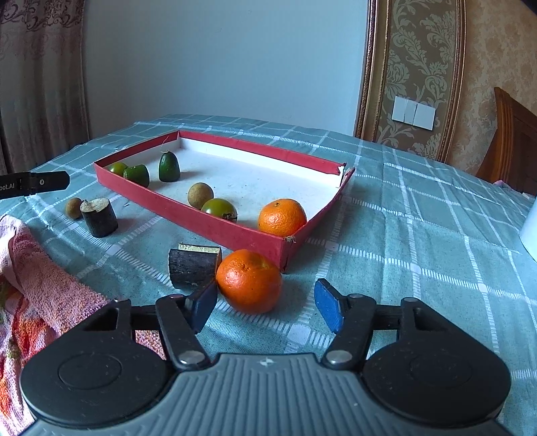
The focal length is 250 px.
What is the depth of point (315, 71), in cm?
75.5
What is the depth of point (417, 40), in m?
0.57
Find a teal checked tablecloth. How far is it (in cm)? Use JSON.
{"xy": [419, 234], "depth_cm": 25.8}
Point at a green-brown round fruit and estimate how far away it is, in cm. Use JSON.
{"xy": [220, 209], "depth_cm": 22.2}
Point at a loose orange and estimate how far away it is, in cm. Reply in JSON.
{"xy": [249, 281], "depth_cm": 14.3}
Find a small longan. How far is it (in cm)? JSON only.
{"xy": [74, 207], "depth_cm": 23.6}
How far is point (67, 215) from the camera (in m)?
0.25
